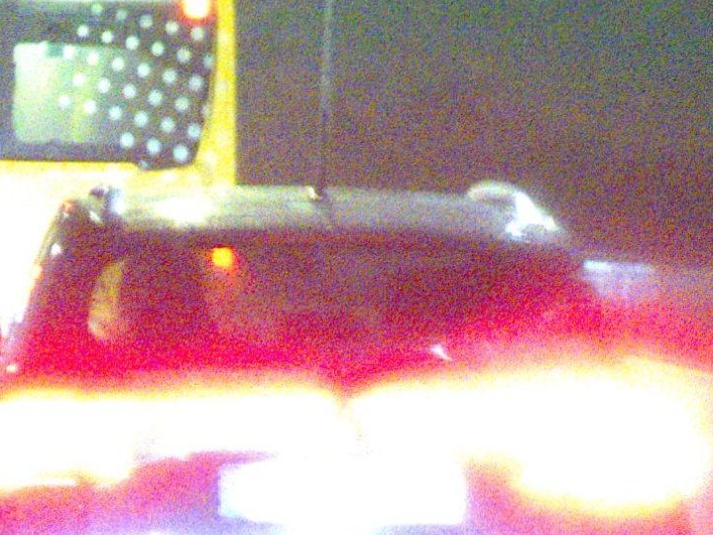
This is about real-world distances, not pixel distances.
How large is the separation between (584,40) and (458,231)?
0.50m

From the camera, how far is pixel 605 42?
22.7 ft

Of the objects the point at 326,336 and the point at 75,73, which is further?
the point at 75,73

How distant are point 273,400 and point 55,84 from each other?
49.9ft

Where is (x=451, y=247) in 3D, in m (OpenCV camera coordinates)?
(0.20, -0.04, 7.03)

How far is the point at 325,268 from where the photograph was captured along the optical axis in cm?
717

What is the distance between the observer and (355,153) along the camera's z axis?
7.09m

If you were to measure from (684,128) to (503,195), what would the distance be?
42cm

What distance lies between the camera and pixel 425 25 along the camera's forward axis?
22.8ft

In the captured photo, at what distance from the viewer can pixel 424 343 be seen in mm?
6951

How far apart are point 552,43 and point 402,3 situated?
0.33 m

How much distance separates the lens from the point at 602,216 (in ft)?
22.9

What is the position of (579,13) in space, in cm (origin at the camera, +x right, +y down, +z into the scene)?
(46, -52, 701)

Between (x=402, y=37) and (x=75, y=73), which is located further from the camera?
(x=75, y=73)

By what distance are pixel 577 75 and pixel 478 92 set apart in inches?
8.5

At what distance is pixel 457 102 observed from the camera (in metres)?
7.04

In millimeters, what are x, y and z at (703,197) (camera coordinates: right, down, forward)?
(726, -147, 7095)

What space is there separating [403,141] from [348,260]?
0.93 ft

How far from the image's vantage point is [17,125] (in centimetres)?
2196

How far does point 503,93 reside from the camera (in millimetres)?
6914
